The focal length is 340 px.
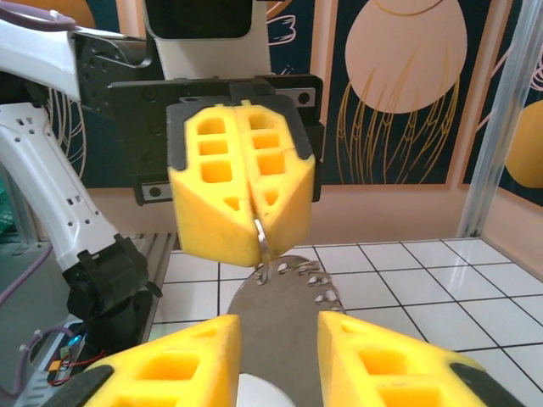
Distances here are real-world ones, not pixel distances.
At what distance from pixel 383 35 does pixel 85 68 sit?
585 millimetres

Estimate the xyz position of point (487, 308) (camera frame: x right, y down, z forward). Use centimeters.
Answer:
(36.0, 16.9, 55.3)

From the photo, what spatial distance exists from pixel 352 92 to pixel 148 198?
60.5 centimetres

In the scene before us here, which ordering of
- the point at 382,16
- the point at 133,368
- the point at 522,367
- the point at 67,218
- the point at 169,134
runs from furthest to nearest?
1. the point at 382,16
2. the point at 522,367
3. the point at 67,218
4. the point at 169,134
5. the point at 133,368

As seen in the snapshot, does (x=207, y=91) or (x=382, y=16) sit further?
(x=382, y=16)

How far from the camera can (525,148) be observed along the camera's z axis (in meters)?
0.703

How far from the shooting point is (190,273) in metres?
0.621

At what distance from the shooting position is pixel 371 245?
2.409 feet

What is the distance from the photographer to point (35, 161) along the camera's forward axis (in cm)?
37.5

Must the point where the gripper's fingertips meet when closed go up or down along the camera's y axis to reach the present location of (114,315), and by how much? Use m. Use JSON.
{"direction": "down", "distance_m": 0.102}

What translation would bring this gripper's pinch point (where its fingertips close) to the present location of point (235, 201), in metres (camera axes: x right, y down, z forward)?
(-0.013, -0.036, 0.013)

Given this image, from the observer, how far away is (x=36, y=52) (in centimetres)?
28.9

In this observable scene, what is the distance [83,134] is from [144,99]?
1.989 feet

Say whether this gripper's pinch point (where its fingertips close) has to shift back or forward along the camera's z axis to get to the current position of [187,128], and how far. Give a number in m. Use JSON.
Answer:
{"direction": "forward", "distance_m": 0.031}

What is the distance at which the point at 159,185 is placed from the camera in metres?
0.175

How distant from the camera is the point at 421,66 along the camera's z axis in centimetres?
68.3

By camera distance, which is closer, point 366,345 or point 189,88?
point 366,345

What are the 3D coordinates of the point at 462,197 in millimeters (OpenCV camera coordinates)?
(471, -22, 818)

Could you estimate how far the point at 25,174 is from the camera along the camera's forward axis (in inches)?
14.74

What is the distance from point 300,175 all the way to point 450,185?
80.7cm

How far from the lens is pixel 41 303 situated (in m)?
0.531

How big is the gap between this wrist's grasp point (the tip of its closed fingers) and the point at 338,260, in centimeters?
60.2

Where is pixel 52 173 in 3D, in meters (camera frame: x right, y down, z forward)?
(-0.254, -0.039, 0.384)

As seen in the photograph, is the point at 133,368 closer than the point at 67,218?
Yes

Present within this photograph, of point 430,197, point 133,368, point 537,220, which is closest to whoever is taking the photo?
point 133,368

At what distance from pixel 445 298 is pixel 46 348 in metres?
0.620

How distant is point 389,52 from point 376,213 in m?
0.349
